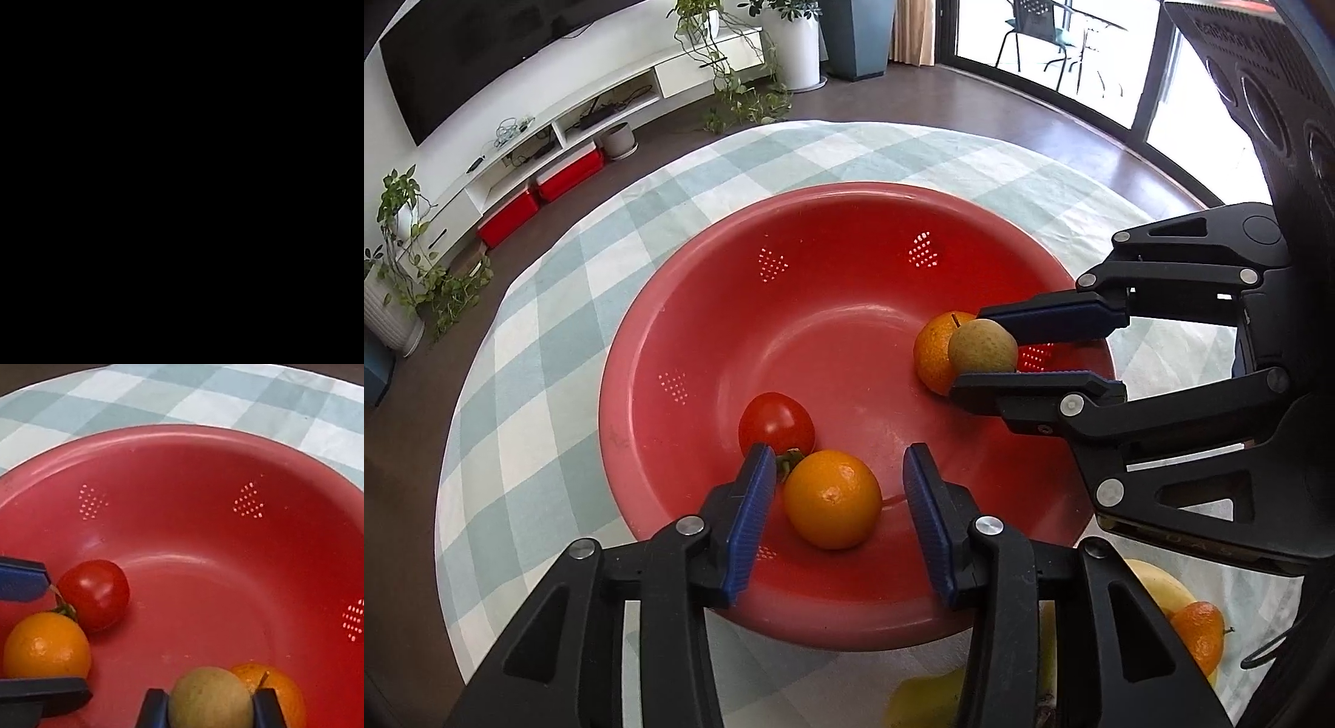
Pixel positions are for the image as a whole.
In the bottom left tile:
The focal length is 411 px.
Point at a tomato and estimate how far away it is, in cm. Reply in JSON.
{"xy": [94, 595], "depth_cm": 16.9}
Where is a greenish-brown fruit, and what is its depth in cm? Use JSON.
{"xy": [211, 722], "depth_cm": 10.6}
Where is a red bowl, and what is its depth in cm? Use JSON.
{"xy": [194, 434], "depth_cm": 19.0}
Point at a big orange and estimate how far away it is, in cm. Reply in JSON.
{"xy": [47, 649], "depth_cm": 14.4}
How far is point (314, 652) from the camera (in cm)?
17.1
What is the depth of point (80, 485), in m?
0.188
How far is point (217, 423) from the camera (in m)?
0.295
